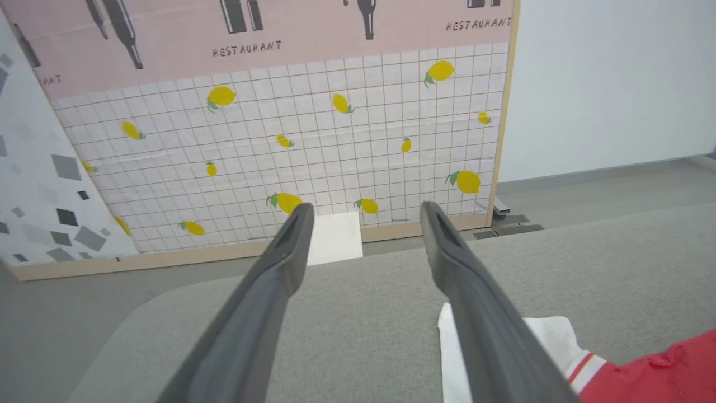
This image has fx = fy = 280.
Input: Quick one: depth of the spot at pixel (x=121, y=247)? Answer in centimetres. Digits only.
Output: 90.3
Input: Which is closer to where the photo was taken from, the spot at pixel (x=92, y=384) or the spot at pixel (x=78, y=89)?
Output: spot at pixel (x=92, y=384)
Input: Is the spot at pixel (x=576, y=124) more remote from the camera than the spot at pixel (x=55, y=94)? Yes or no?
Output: Yes.
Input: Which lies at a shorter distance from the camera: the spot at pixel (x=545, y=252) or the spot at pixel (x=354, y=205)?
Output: spot at pixel (x=545, y=252)
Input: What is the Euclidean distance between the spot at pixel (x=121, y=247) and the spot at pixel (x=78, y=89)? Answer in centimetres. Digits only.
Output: 52.2
